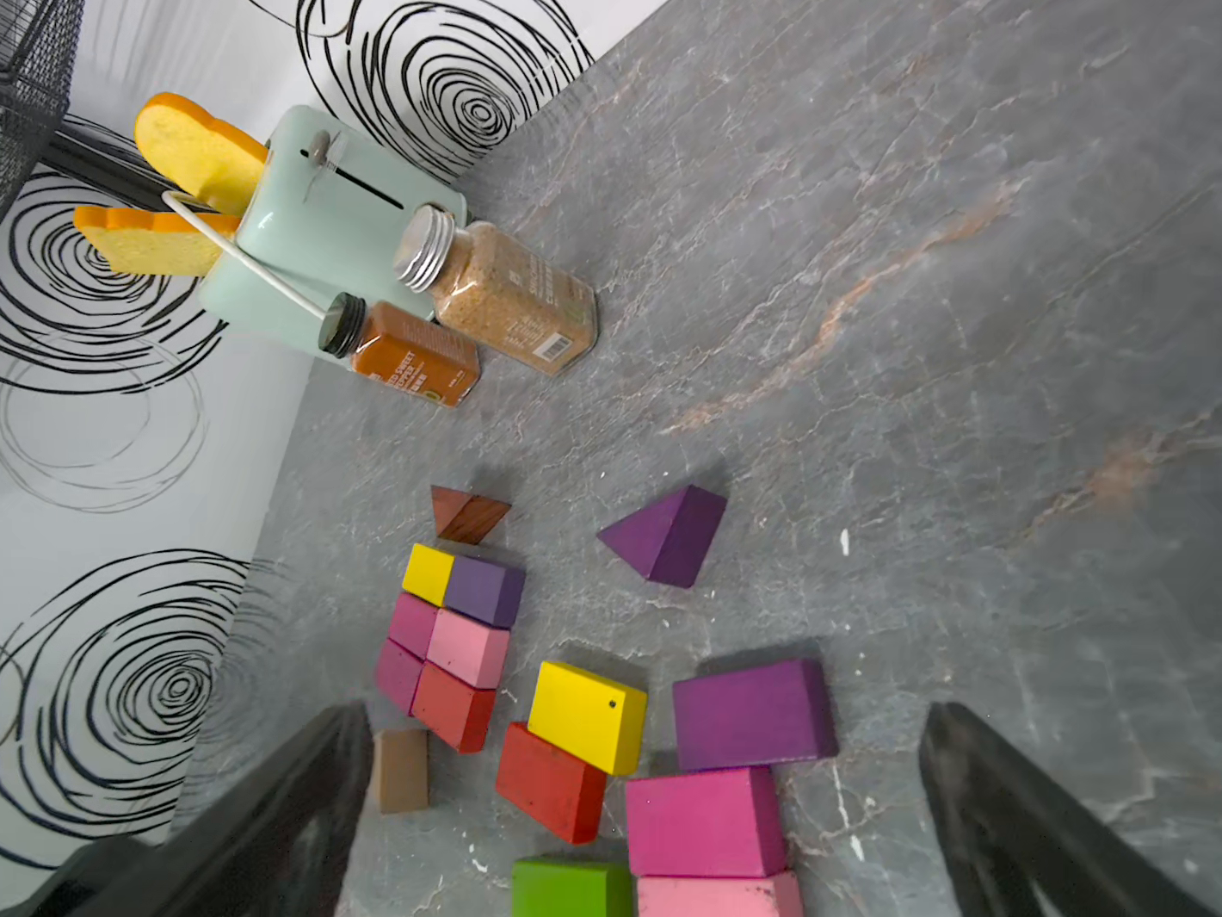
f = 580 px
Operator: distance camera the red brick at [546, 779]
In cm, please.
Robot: 26.0 cm.
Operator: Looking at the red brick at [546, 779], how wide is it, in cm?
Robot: 3.3 cm.
